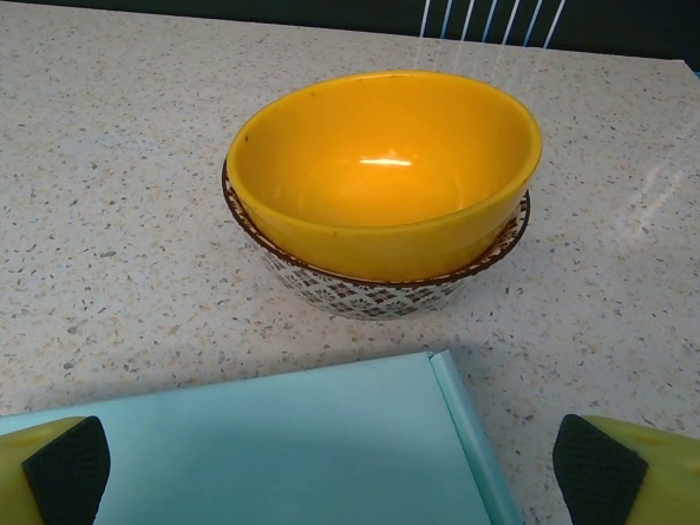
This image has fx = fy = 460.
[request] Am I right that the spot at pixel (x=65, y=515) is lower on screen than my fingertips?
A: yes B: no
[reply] A: yes
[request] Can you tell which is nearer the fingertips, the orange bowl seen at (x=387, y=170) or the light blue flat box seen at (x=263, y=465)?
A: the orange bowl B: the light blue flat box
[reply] B: the light blue flat box
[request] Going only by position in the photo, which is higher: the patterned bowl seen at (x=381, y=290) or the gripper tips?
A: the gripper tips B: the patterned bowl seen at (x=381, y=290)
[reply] B: the patterned bowl seen at (x=381, y=290)
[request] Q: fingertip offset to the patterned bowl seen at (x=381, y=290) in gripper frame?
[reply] right 1.7 cm, up 0.1 cm, forward 6.0 cm
